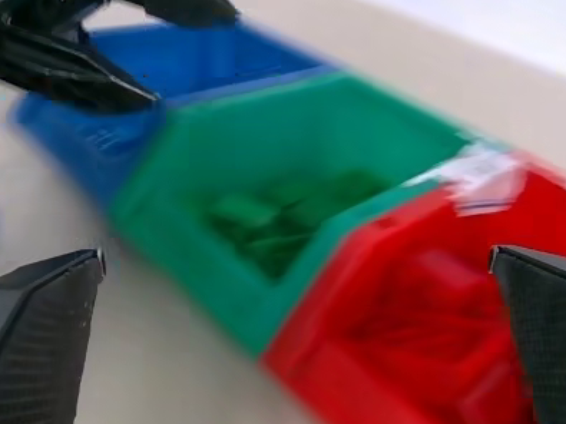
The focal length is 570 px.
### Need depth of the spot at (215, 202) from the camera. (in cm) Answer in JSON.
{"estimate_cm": 30.7}

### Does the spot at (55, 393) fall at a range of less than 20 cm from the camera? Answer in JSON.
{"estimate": true}

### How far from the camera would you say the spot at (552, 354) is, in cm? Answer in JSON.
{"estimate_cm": 8.2}

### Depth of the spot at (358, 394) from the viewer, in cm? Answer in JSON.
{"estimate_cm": 21.9}

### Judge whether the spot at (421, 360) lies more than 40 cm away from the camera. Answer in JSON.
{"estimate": false}

